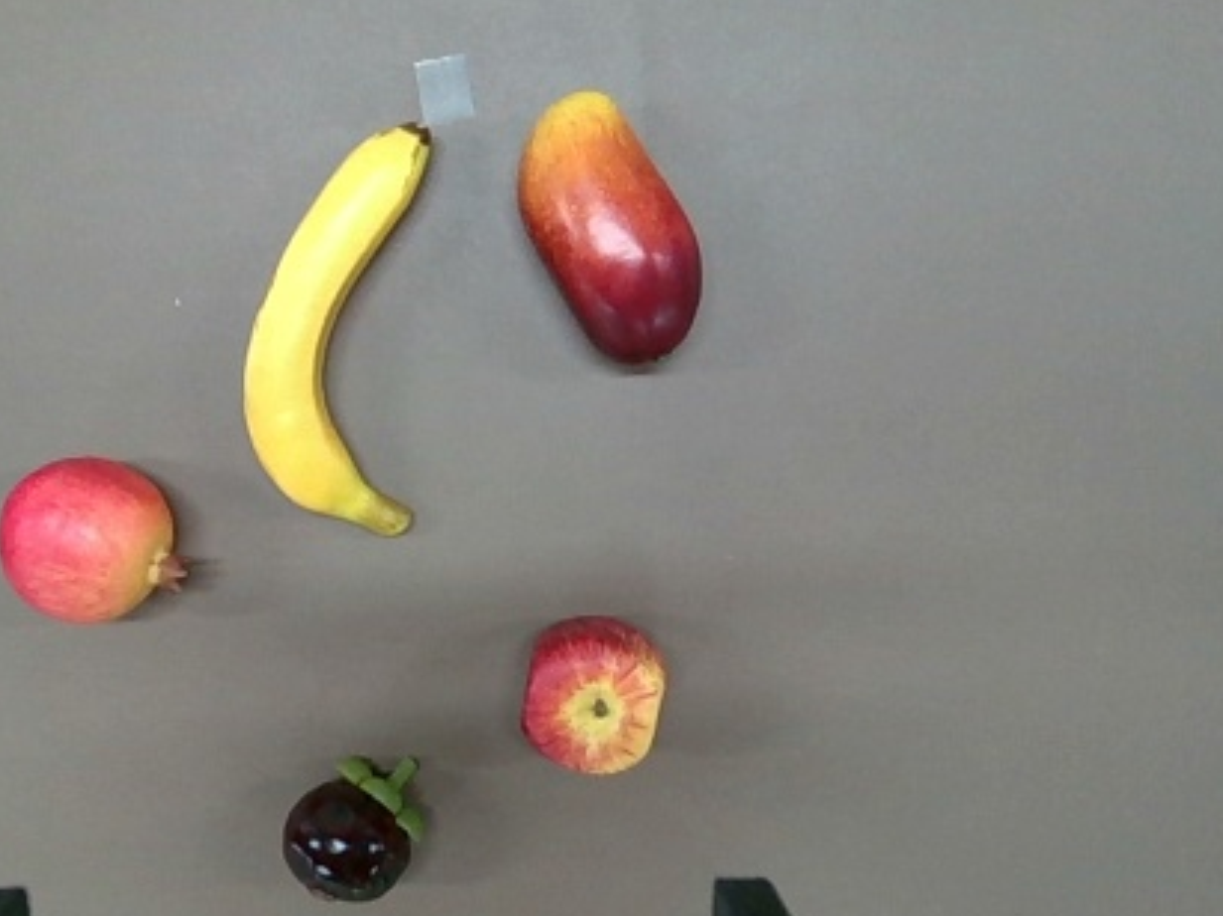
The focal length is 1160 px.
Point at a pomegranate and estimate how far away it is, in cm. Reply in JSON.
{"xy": [87, 539], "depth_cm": 51.1}
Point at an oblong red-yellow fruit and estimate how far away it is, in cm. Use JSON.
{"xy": [611, 230], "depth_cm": 48.7}
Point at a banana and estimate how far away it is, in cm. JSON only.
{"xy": [316, 325], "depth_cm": 52.1}
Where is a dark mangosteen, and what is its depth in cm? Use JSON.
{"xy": [352, 831], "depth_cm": 53.8}
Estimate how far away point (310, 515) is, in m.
0.568
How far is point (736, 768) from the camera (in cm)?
57.0
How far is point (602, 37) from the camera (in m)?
0.527
